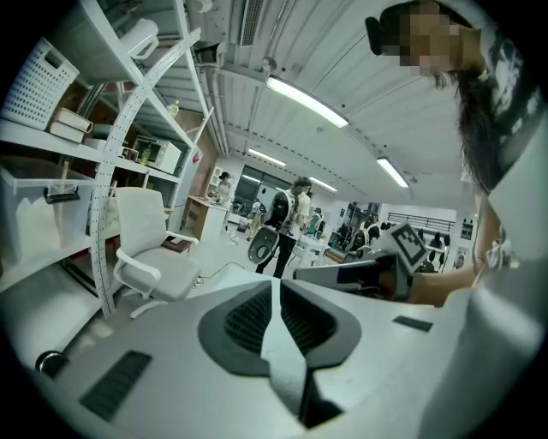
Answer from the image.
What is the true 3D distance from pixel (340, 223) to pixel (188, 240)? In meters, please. 5.24 m
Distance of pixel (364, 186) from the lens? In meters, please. 3.86 m
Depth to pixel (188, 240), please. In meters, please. 0.95 m
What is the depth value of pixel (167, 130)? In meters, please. 0.86 m
